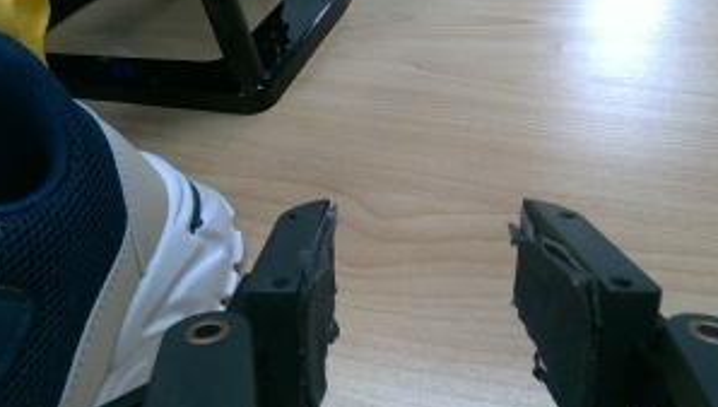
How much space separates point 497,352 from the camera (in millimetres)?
163

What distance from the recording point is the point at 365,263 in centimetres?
19.7

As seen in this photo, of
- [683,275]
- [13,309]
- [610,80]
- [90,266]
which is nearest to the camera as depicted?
[13,309]

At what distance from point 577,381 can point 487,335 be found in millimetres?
93

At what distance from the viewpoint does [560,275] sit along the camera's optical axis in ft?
0.27

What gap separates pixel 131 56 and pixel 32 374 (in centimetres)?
24.9

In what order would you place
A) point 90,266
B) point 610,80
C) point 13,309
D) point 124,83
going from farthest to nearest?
point 124,83, point 610,80, point 90,266, point 13,309

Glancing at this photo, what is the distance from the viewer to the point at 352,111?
265 millimetres

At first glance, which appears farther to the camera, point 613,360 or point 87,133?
point 87,133

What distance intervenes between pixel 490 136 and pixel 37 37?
0.17 m

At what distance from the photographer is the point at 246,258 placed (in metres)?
0.21

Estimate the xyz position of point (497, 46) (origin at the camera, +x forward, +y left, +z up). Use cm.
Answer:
(28.2, -7.6, 8.5)

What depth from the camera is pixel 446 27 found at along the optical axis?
0.31m

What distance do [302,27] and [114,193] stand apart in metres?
0.19

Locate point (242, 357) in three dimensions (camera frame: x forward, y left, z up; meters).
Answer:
(0.065, 0.014, -0.019)

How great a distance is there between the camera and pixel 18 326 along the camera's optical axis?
4.58 inches

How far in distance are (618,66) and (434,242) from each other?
140 mm

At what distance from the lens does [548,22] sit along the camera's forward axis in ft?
0.95

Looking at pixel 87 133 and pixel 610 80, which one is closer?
pixel 87 133

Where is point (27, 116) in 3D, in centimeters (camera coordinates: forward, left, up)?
(14.5, 8.9, 2.3)

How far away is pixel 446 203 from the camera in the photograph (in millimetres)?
211

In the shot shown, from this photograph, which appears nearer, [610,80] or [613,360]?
[613,360]

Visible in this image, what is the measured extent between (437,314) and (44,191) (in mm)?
120
